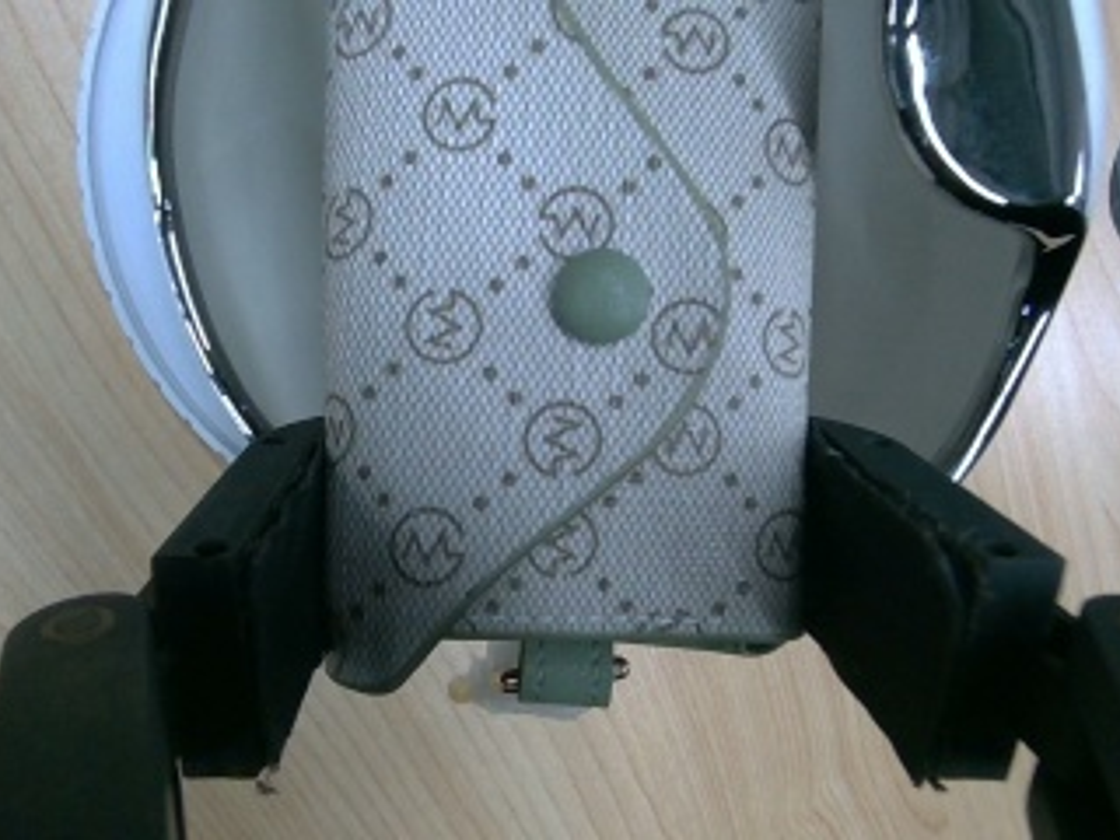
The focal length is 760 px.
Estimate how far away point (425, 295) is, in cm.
8.3
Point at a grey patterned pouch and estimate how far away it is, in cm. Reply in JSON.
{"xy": [568, 330], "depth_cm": 8.3}
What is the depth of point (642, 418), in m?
0.084
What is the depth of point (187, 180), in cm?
10.6
